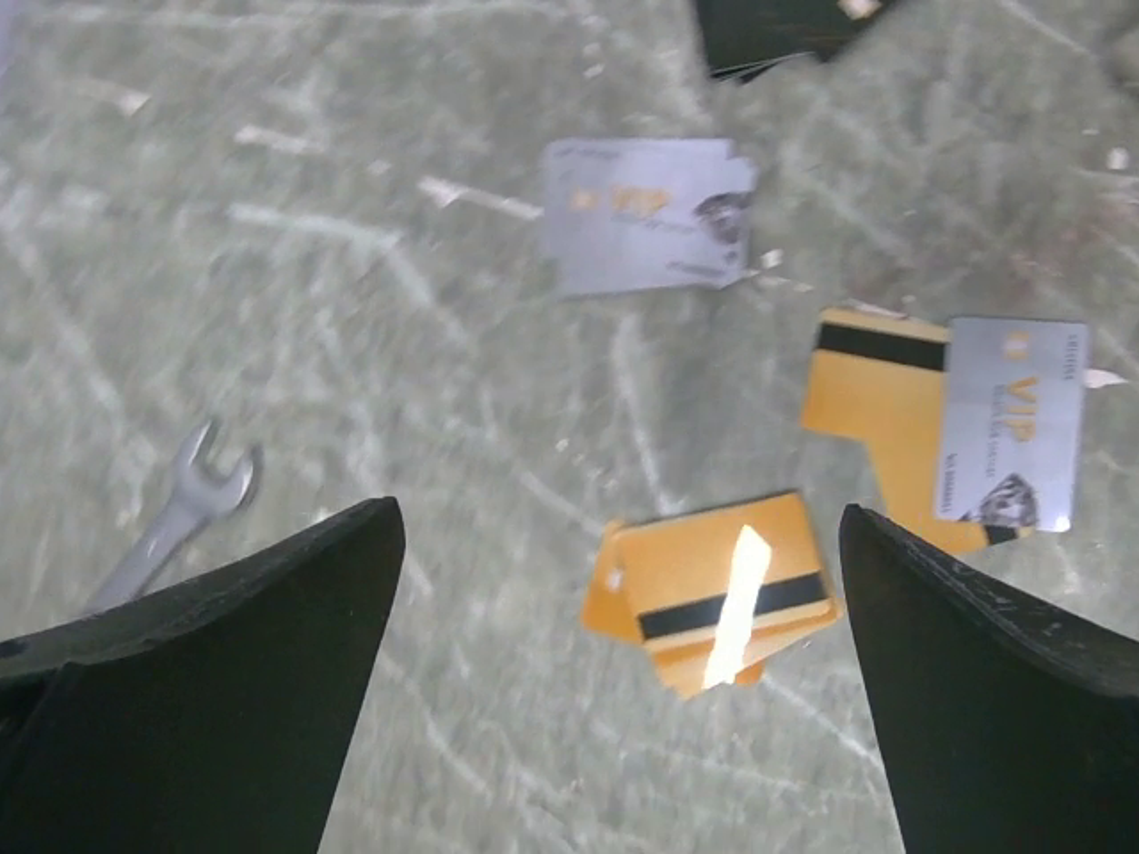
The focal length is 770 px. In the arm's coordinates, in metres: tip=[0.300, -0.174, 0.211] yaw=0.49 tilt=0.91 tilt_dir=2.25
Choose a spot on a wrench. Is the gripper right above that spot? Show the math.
Wrench: pixel (209, 497)
Spot straight below the gripper: (745, 471)
Gap right in the picture ≈ -0.281 m
Gap up in the picture ≈ -0.018 m
Picture right, in the arm's axes = (cos(yaw), sin(yaw)) = (cos(0.49), sin(0.49)) = (0.882, 0.471)
Picture up, in the arm's axes = (-sin(yaw), cos(yaw)) = (-0.471, 0.882)
Move = gap right × picture right + gap up × picture up = -0.281 × (0.882, 0.471) + (-0.018) × (-0.471, 0.882) = (-0.239, -0.148) m
Goal = tip + move = (0.300, -0.174) + (-0.239, -0.148) = (0.061, -0.322) m
Length of the move = √((-0.239)² + (-0.148)²) = 0.281 m
Lined up (within 0.02 m)? 0.281 ≥ 0.02, so no
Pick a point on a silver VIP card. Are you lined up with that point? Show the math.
Silver VIP card: pixel (1015, 360)
Spot straight below the gripper: (745, 471)
Gap right in the picture ≈ 0.111 m
Gap up in the picture ≈ 0.049 m
Picture right, in the arm's axes = (cos(yaw), sin(yaw)) = (cos(0.49), sin(0.49)) = (0.882, 0.471)
Picture up, in the arm's axes = (-sin(yaw), cos(yaw)) = (-0.471, 0.882)
Move = gap right × picture right + gap up × picture up = 0.111 × (0.882, 0.471) + 0.049 × (-0.471, 0.882) = (0.075, 0.095) m
Goal = tip + move = (0.300, -0.174) + (0.075, 0.095) = (0.375, -0.079) m
Length of the move = √(0.075² + 0.095²) = 0.121 m
Lined up (within 0.02 m)? 0.121 ≥ 0.02, so no
